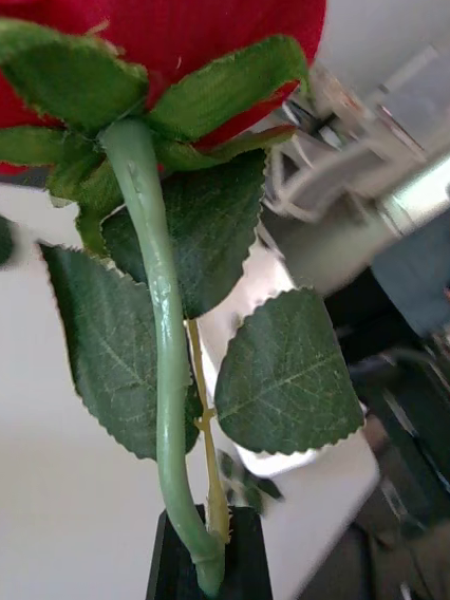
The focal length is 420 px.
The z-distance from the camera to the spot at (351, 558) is 1.92 m.
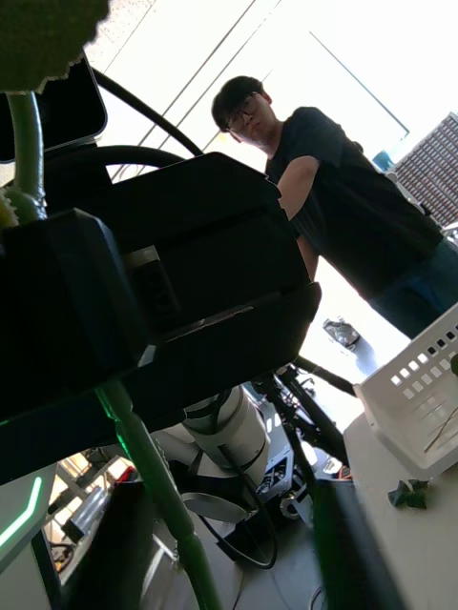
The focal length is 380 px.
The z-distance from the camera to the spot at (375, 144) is 4.15 m.
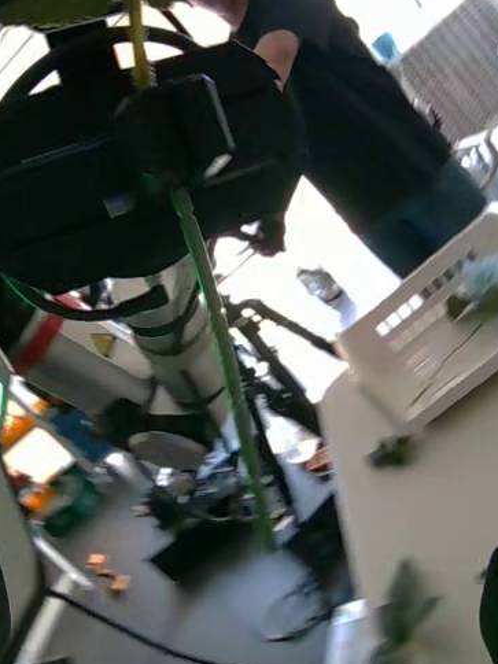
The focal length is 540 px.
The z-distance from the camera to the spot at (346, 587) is 1.80 m.
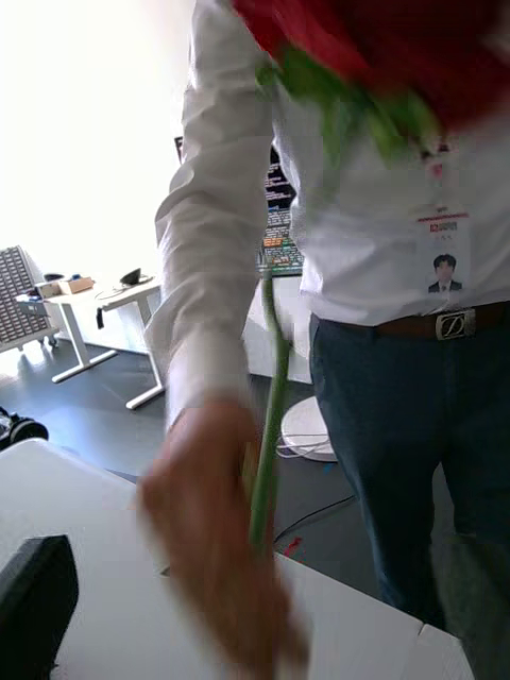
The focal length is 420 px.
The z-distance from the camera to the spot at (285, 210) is 1.67 m.
